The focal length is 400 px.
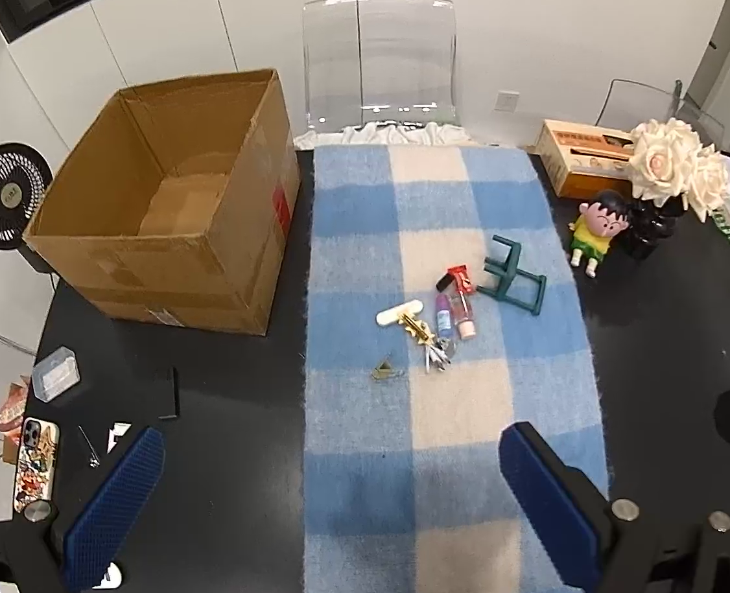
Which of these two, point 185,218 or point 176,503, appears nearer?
point 176,503

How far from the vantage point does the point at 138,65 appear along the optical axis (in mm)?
1039

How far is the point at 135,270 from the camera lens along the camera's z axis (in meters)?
0.36

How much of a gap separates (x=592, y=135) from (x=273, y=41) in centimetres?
99.2

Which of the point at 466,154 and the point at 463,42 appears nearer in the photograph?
the point at 466,154

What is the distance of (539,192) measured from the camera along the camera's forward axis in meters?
0.61

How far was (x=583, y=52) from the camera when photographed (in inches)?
42.99

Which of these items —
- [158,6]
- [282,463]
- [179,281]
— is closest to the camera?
[179,281]

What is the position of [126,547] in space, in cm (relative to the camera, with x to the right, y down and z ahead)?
(-29.8, 32.1, 36.4)

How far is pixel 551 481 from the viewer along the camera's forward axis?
0.08 meters

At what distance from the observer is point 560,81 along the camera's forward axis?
1221mm

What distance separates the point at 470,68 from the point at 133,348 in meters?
1.33

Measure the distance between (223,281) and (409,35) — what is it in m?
1.09

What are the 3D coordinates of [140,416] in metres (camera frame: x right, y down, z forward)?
(-0.295, 0.159, 0.449)

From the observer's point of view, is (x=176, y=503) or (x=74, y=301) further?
(x=74, y=301)

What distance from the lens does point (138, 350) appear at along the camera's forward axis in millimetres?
493

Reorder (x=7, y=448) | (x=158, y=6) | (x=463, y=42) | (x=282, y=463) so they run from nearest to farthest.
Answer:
(x=282, y=463), (x=7, y=448), (x=158, y=6), (x=463, y=42)

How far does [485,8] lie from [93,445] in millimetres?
1479

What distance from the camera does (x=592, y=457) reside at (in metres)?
0.41

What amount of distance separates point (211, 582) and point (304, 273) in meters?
0.43

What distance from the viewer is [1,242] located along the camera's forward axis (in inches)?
21.08

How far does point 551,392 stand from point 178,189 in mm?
658

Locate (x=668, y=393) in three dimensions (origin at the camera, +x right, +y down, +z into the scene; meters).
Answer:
(0.453, 0.137, 0.448)
